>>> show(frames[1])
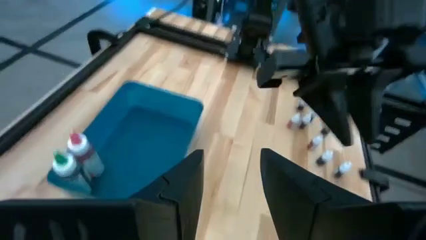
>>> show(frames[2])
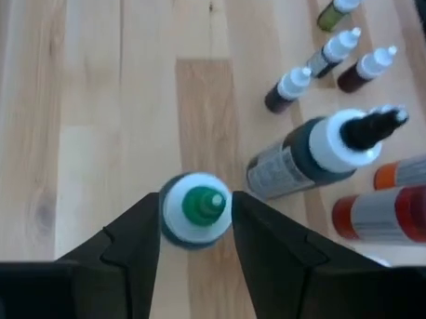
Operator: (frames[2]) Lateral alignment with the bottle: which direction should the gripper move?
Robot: Right
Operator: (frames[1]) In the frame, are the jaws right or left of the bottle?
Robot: Right
